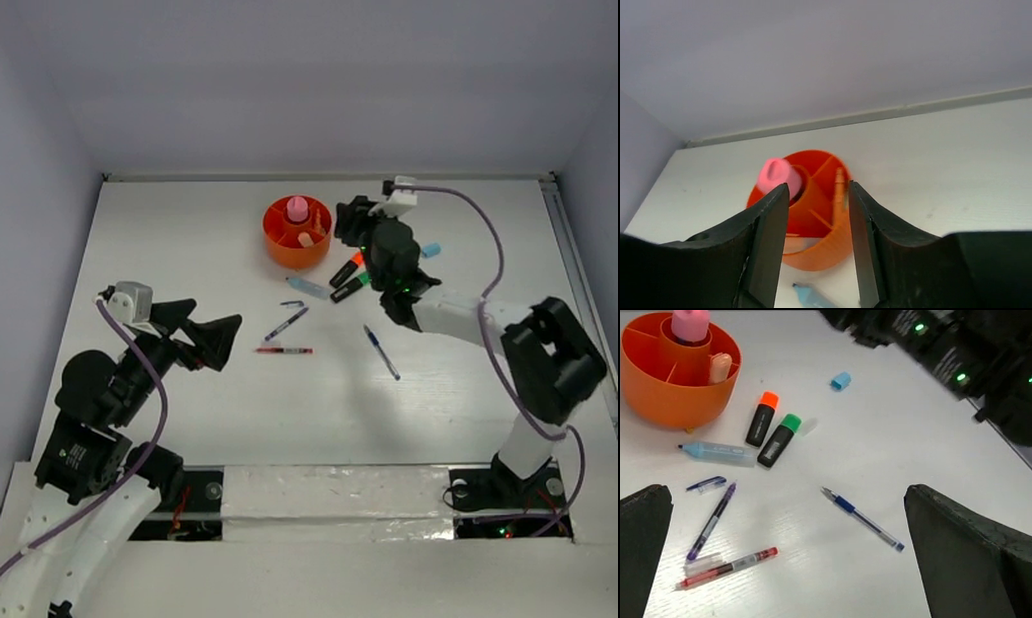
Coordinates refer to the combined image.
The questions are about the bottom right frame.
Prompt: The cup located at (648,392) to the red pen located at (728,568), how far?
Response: Estimated: 22.3 centimeters.

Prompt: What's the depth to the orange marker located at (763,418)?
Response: Depth: 57.5 centimeters.

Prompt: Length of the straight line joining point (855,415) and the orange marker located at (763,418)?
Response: 18.2 centimeters

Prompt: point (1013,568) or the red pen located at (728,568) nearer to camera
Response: The nearer one is point (1013,568).

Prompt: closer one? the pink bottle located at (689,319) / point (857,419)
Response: It's the pink bottle located at (689,319).

